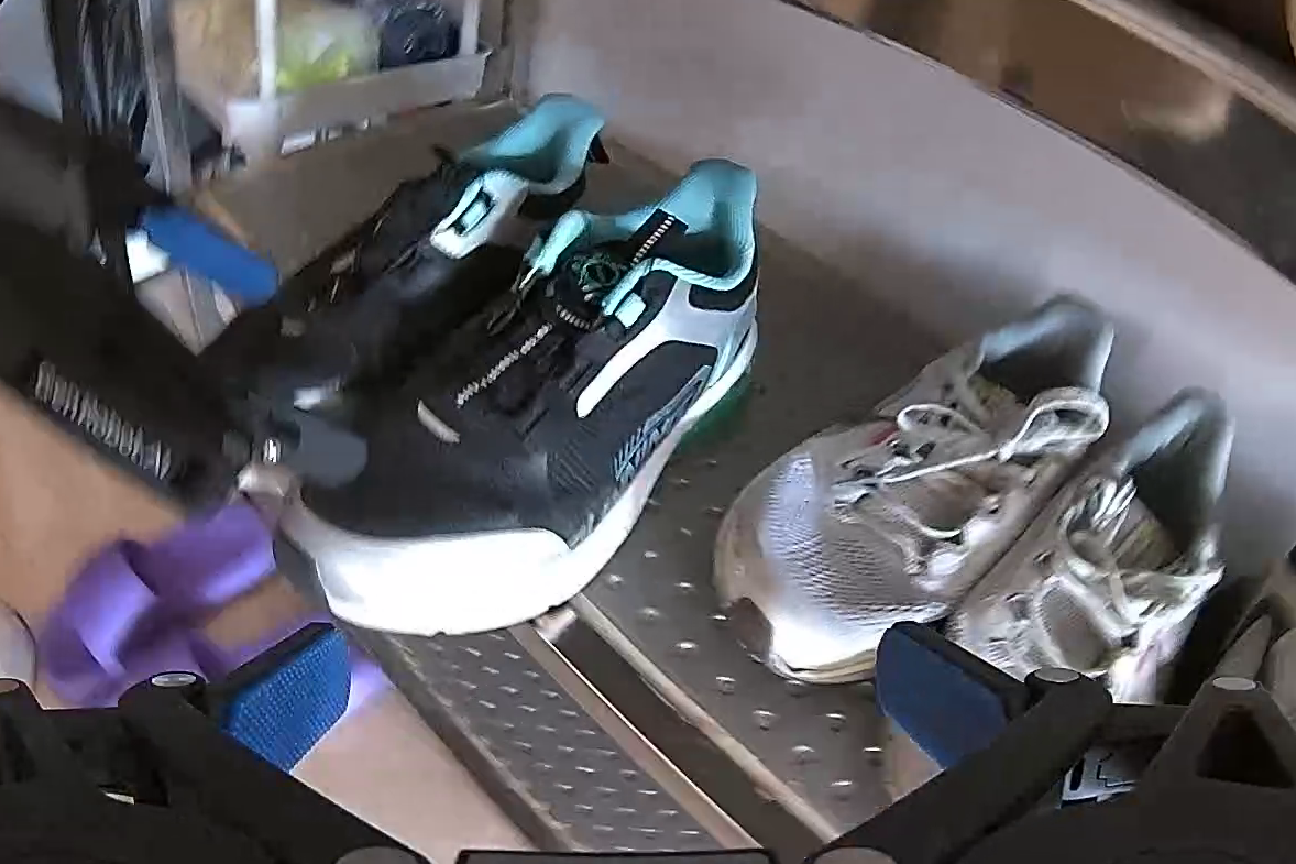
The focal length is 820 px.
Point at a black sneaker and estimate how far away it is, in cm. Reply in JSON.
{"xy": [522, 451], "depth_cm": 30.7}
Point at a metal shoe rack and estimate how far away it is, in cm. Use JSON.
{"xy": [687, 715], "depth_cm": 29.8}
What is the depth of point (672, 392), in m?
0.345
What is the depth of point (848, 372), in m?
0.464
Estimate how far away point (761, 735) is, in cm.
29.8
